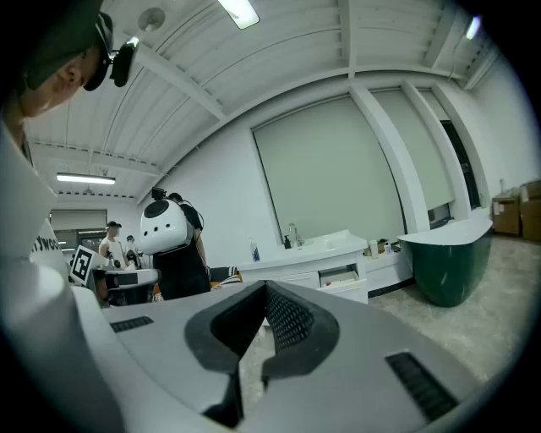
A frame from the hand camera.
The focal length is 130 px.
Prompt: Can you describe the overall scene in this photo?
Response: This is a wide fisheye view of a bright indoor room with white walls and a white beamed ceiling. A gripper with dark textured fingers fills the foreground, and several people stand on the left side. Along the far wall are a white counter, covered windows and a dark green tub-like object, with cardboard boxes at the right edge.

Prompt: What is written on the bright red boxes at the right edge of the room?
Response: The boxes there are brown, not red.

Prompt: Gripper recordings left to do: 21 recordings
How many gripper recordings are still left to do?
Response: 21 recordings

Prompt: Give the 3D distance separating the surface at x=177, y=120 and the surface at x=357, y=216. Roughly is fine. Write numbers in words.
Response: Nine feet.

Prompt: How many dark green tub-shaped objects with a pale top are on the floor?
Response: There is one.

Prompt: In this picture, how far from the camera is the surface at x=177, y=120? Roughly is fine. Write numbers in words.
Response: Five feet.

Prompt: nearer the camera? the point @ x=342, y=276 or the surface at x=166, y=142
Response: The point @ x=342, y=276.

